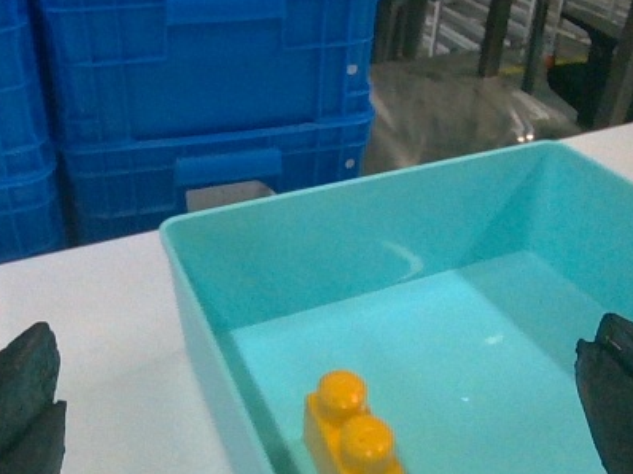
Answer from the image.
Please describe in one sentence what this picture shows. An orange-yellow toy brick lies inside a teal bin on a white table, with dark gripper fingers at the sides of the view and blue plastic crates in the background.
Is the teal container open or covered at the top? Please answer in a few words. Open at the top
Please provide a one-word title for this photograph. Workspace
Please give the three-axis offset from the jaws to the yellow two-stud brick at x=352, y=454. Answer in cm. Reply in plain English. 3.0 cm to the right, 19.2 cm down and 12.0 cm forward in the hand's frame.
